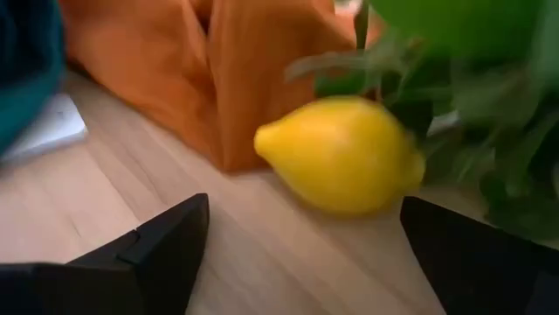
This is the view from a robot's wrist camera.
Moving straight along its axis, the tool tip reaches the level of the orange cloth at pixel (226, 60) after 2.5 centimetres.
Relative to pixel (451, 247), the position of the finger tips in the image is higher.
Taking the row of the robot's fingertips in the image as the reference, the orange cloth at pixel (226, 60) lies above it.
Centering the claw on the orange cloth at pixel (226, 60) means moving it 3.1 centimetres to the left and 5.3 centimetres up.
